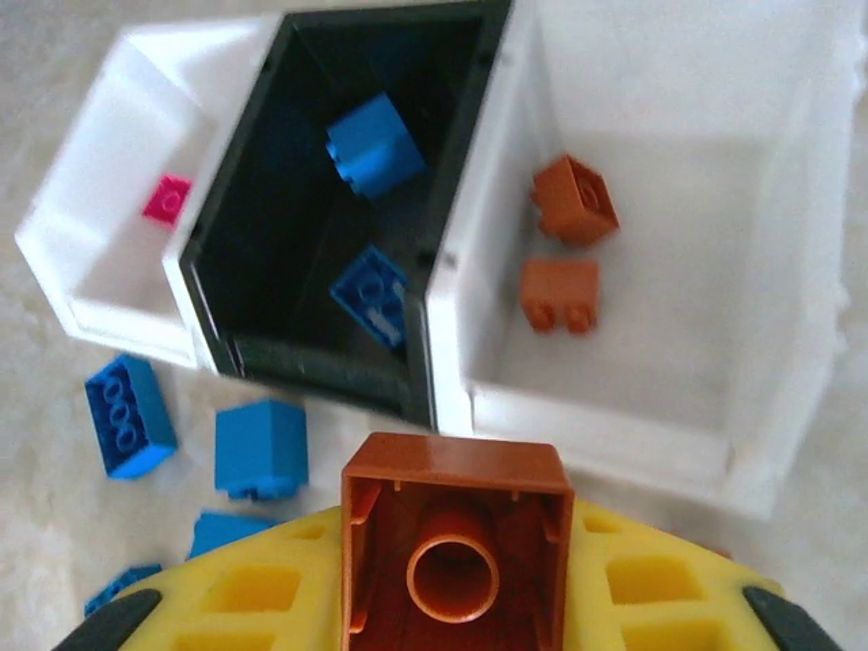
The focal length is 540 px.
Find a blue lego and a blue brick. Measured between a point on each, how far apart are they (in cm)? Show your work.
Blue lego: at (128, 407), depth ≈ 29.3 cm
Blue brick: at (261, 455), depth ≈ 24.4 cm
Gap across the image ≈ 9.1 cm
Depth gap = 29.3 - 24.4 = 4.9 cm
Total distance = sqrt(gap across the image^2 + depth gap^2) = sqrt(9.1^2 + 4.9^2) = 10.3 cm
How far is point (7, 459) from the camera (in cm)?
34.0
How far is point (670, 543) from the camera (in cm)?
7.3
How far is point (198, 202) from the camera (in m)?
0.242
